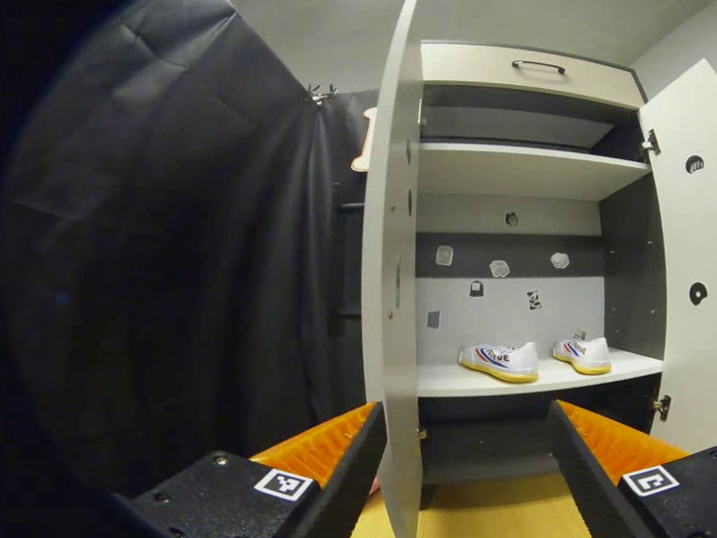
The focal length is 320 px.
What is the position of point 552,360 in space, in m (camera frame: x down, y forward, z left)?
(0.217, 0.520, -0.374)

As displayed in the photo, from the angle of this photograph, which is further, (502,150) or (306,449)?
(502,150)

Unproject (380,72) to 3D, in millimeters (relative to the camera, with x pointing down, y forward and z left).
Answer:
(-912, 1081, -14)

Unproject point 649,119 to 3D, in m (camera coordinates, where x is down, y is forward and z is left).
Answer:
(-0.333, 0.331, -0.503)

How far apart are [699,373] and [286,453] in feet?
1.734

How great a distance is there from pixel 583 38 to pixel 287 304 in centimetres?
176.6

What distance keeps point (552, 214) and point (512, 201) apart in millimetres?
104

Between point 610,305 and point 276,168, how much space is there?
1.021m

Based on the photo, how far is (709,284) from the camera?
0.228 meters

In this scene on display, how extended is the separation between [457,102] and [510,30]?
1000 mm

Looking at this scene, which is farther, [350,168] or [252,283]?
[350,168]

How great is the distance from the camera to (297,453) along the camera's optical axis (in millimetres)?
102

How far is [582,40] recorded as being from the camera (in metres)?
0.803

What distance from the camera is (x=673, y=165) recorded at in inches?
11.44

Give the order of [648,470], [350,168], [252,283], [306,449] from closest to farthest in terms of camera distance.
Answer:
[648,470] → [306,449] → [252,283] → [350,168]

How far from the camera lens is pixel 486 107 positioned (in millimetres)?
532

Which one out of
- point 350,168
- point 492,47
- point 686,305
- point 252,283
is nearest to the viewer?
point 686,305

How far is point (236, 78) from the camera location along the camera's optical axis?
647mm

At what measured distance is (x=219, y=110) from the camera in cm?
62.3

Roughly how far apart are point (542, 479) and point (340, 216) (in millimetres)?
992

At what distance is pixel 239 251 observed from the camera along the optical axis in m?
0.781

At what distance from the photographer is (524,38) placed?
3.056ft

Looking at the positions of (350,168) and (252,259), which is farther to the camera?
(350,168)
